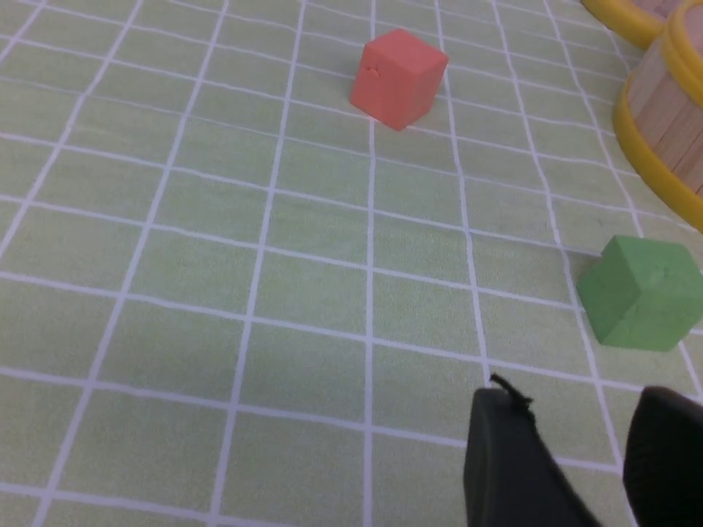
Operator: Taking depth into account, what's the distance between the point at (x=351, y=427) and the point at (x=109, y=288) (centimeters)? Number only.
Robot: 10.3
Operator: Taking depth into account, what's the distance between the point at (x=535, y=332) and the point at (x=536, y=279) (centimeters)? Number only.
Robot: 3.4
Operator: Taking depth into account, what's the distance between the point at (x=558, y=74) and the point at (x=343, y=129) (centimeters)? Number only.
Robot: 19.7
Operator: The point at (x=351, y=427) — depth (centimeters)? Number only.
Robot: 22.9
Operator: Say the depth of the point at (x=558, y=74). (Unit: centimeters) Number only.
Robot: 47.3
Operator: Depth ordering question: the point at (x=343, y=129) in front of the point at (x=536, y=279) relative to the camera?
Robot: no
